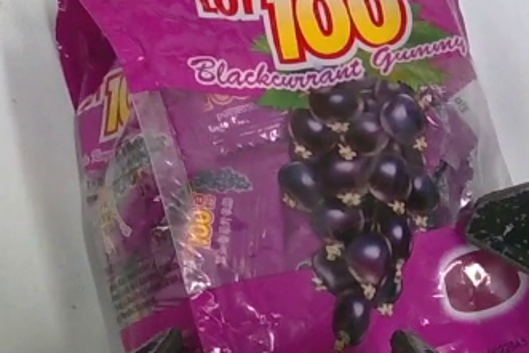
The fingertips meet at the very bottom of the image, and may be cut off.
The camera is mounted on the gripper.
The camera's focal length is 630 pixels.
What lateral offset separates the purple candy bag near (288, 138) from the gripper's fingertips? right: 3 mm
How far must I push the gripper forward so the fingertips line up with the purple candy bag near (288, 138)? 52 mm
